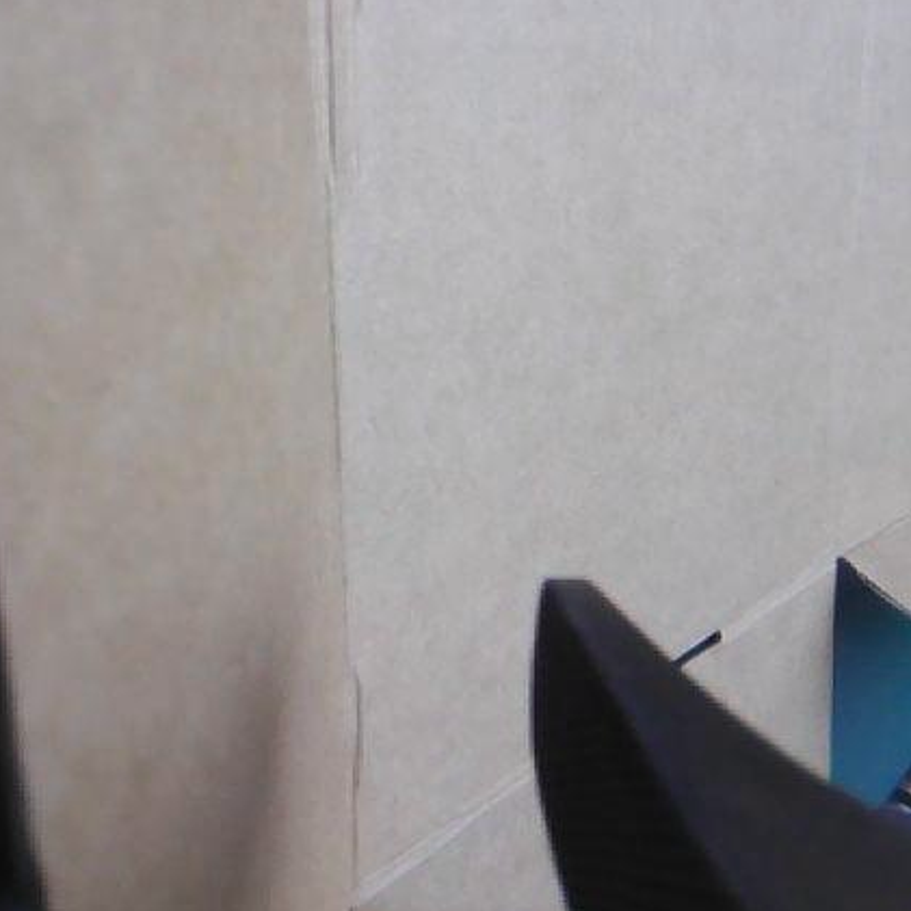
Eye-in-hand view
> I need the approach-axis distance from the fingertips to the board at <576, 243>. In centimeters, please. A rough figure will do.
roughly 10 cm
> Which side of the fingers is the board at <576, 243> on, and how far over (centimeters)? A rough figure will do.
right: 4 cm
